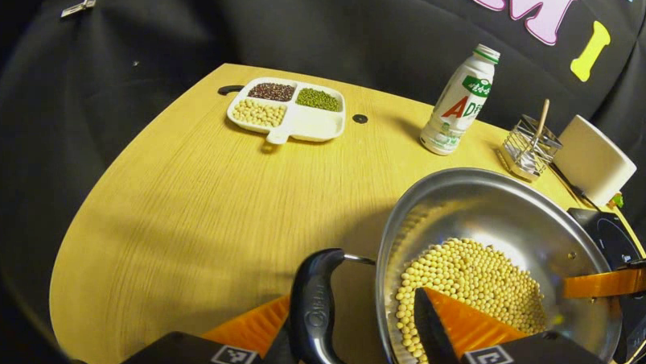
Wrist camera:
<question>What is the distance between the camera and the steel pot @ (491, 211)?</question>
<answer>Depth: 0.231m.</answer>
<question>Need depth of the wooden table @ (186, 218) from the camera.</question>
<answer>0.212m or so.</answer>
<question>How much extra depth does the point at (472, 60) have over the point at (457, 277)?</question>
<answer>The point at (472, 60) is farther by 0.069m.</answer>
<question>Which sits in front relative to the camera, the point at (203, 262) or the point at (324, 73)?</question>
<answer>The point at (203, 262) is the nearer one.</answer>
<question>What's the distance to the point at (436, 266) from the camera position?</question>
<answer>The point at (436, 266) sits about 0.216m away.</answer>
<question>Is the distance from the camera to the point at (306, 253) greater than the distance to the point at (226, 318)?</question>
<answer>yep</answer>
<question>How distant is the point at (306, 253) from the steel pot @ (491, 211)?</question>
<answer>Best guess: 0.196m.</answer>
